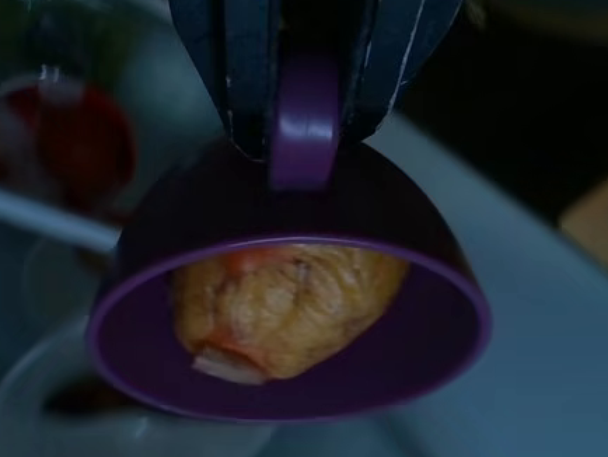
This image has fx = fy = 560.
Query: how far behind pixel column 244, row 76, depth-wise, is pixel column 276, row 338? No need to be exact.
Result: Looks like 6 cm.
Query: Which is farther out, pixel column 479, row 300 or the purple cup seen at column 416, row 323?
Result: The purple cup seen at column 416, row 323 is more distant.
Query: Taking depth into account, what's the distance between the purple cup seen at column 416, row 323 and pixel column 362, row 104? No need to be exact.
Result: Best guess: 9 cm.
